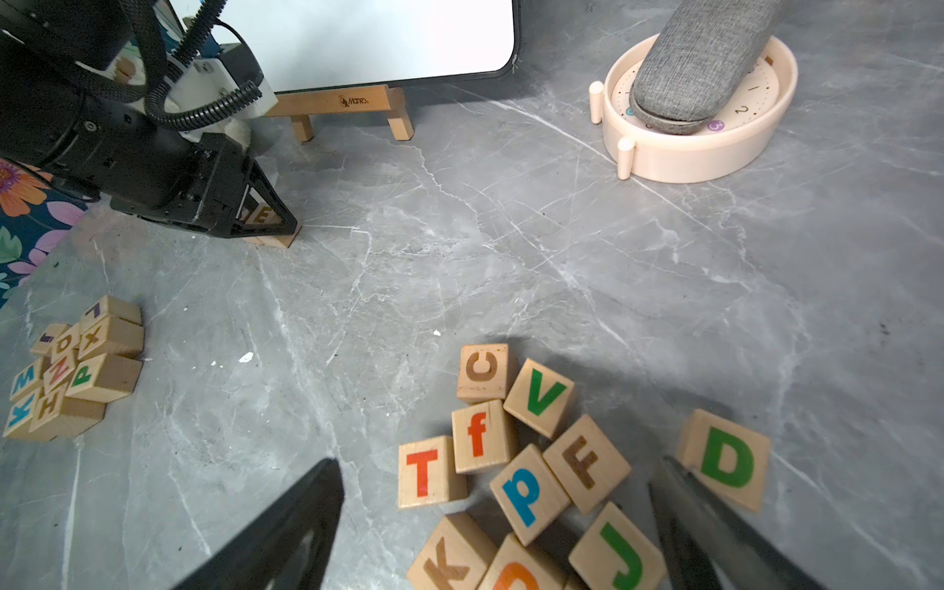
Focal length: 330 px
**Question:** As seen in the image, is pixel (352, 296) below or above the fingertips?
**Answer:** above

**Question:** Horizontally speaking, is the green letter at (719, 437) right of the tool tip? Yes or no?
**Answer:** yes

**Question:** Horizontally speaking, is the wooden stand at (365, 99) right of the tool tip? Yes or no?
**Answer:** no

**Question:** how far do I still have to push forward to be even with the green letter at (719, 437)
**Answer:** 0.045 meters

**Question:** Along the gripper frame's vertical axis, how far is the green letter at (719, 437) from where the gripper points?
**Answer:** down 0.036 meters

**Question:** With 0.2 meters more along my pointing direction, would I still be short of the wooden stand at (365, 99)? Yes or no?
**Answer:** yes

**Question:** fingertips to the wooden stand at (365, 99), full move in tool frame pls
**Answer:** left 0.123 meters, up 0.098 meters, forward 0.308 meters

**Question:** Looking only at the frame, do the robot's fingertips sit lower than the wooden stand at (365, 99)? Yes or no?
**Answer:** yes

